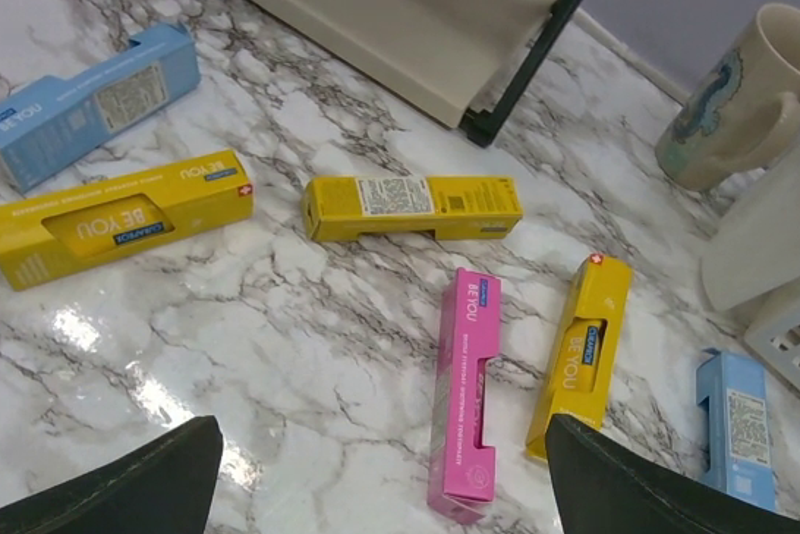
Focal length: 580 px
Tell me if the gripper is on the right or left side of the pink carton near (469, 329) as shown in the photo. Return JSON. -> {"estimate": "left"}
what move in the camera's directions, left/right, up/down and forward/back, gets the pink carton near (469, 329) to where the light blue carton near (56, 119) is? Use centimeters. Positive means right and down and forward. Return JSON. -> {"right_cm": -26.9, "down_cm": -13.5, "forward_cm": -1.5}
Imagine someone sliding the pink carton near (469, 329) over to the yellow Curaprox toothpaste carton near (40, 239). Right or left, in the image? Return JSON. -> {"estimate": "left"}
